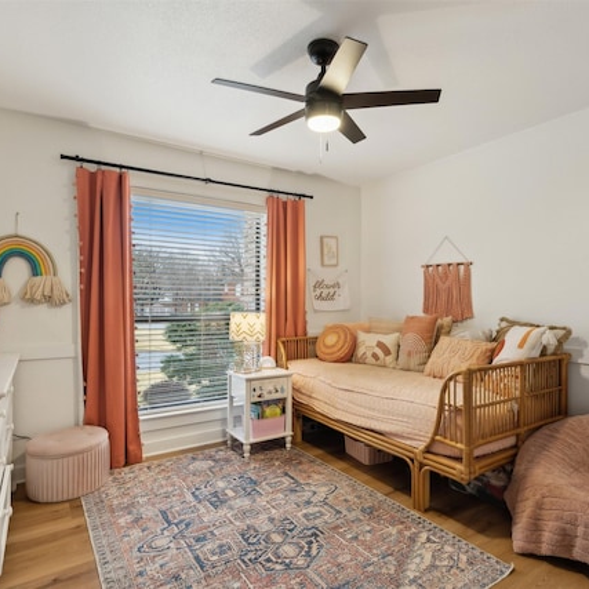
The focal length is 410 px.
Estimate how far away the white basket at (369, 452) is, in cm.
303.7
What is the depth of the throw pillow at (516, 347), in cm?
258.2
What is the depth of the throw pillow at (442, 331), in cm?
338.9
